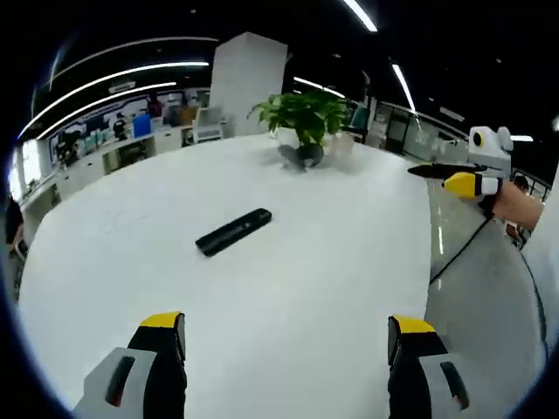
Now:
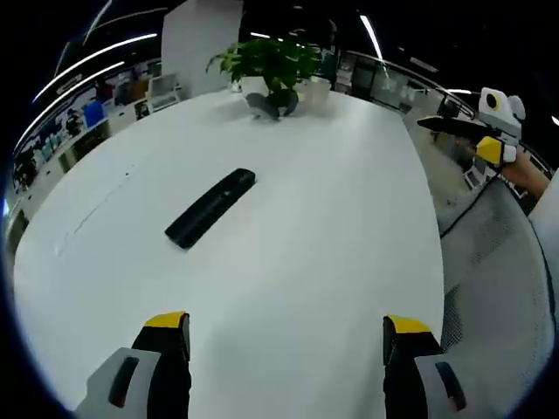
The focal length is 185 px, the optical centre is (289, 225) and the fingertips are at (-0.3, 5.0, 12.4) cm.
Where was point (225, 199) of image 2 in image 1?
[246, 229]
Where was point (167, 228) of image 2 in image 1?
[197, 240]
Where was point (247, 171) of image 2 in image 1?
[266, 211]
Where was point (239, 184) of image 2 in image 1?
[259, 220]
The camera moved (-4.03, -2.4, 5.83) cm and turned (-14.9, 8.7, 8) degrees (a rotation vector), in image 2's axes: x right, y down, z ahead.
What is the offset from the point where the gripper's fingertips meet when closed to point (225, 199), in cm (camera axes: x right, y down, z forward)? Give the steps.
Same point in image 1: (246, 229)
Lens distortion: too large to triangulate
Estimated depth ≈ 23.0 cm
Right of the camera ≈ -8.4 cm
Down from the camera ≈ -3.3 cm
Offset = (right, down, depth) − fingertips = (-8.4, -3.3, 23.0) − (-0.3, 5.0, 12.4) = (-8.1, -8.3, 10.6) cm
Between the fingers? no
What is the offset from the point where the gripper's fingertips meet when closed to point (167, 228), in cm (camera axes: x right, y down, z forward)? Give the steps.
Same point in image 1: (197, 240)
Lens distortion: too large to triangulate
Estimated depth ≈ 19.1 cm
Right of the camera ≈ -15.0 cm
Down from the camera ≈ 0.3 cm
Offset = (right, down, depth) − fingertips = (-15.0, 0.3, 19.1) − (-0.3, 5.0, 12.4) = (-14.7, -4.7, 6.7) cm
Between the fingers? no
